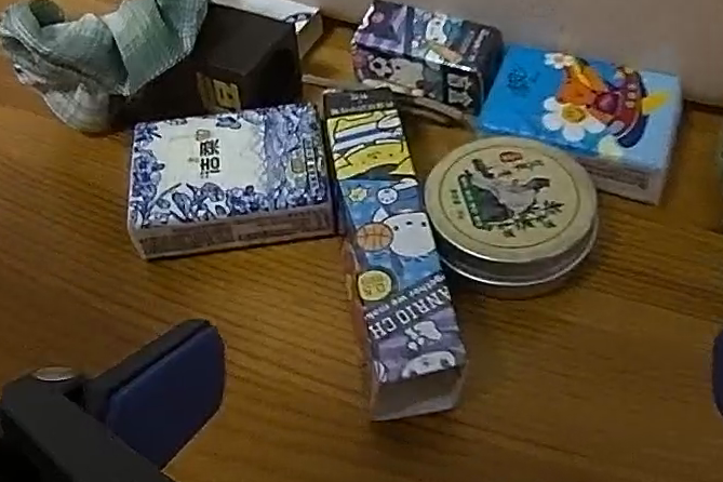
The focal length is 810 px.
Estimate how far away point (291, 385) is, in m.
0.215
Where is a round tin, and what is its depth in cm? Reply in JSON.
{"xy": [513, 214], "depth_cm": 23.7}
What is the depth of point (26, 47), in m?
0.233
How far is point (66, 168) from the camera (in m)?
0.268
